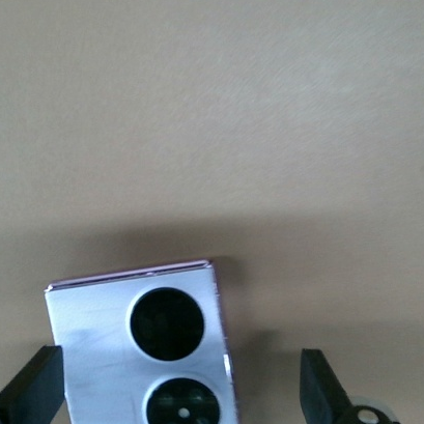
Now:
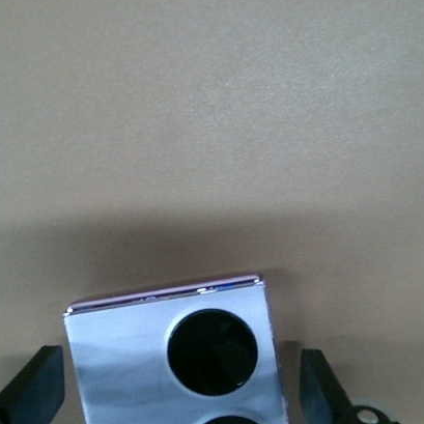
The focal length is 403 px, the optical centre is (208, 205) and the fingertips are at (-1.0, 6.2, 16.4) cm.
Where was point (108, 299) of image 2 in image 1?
[81, 278]
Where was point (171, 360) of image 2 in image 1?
[133, 330]
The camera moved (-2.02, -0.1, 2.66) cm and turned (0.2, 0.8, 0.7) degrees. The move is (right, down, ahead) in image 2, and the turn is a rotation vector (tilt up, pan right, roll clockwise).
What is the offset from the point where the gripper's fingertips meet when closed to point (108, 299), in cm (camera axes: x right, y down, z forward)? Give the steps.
In image 1: (81, 278)
Lens distortion: small
With the camera's turn undone = (81, 278) rotated by (-0.2, -0.8, -0.7) degrees = (76, 281)
Disparity in x = 76 - 108 = -32 px
Pixels from centre = 76 - 208 = -132 px
Depth = (focal length · move right - pixels from centre · move ahead) / disparity = (403 · (-2.02) - (-132) · 2.66) / (-32) = (-814.06 - (-351.12)) / (-32) = -462.94 / (-32) = 14.5 cm
Right of the camera = (x - centre x) · depth / focal length = (108 - 208) · 14.5 / 403 = -3.6 cm
Down from the camera = (y - centre y) · depth / focal length = (299 - 205) · 14.5 / 403 = 3.4 cm
Offset = (right, down, depth) - fingertips = (-3.6, 3.4, 14.5) - (-1.0, 6.2, 16.4) = (-2.6, -2.8, -1.9) cm
Between the fingers? no
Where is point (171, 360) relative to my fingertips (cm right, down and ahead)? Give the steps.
In image 1: (133, 330)
Lens distortion: small
With the camera's turn undone = (133, 330) rotated by (-0.2, -0.8, -0.7) degrees = (129, 333)
Disparity in x = 129 - 171 = -42 px
Pixels from centre = 129 - 208 = -79 px
Depth = (focal length · move right - pixels from centre · move ahead) / disparity = (403 · (-2.02) - (-79) · 2.66) / (-42) = (-814.06 - (-210.14)) / (-42) = -603.92 / (-42) = 14.4 cm
Right of the camera = (x - centre x) · depth / focal length = (171 - 208) · 14.4 / 403 = -1.3 cm
Down from the camera = (y - centre y) · depth / focal length = (360 - 205) · 14.4 / 403 = 5.5 cm
Offset = (right, down, depth) - fingertips = (-1.3, 5.5, 14.4) - (-1.0, 6.2, 16.4) = (-0.3, -0.7, -2.0) cm
Between the fingers? yes
